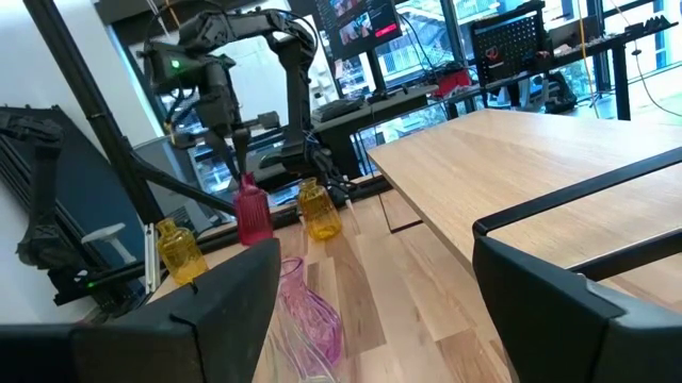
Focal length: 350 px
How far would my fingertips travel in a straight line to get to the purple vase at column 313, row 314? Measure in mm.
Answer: 351 mm
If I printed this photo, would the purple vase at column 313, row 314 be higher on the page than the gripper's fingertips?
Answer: no
